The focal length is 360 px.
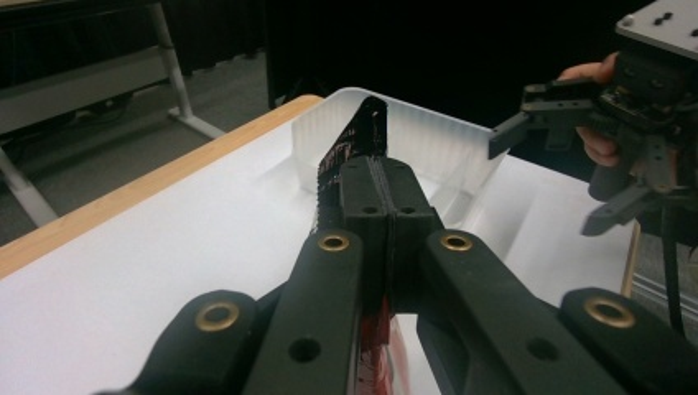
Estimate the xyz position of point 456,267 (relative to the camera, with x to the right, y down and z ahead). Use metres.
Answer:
(0.021, 0.013, 0.069)

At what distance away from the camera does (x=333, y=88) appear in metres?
1.49

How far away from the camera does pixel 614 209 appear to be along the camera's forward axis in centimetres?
21.8

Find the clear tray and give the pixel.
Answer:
(428, 140)

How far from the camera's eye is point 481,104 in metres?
1.07

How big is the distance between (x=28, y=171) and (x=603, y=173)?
2038 mm

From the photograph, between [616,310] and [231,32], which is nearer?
[616,310]

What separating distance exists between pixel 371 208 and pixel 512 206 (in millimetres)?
422

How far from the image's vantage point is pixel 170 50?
159.7 centimetres

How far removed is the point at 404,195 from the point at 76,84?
1796mm

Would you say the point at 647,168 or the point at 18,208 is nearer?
the point at 647,168

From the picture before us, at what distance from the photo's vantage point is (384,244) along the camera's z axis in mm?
85

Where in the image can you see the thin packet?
(354, 148)

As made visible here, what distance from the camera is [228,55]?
240.2 centimetres

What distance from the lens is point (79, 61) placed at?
5.722ft

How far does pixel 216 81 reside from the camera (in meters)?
2.26

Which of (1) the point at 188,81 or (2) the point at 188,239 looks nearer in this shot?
(2) the point at 188,239

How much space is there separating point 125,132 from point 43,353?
1805mm

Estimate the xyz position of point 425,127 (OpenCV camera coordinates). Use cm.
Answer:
(9.9, -9.1, 46.5)
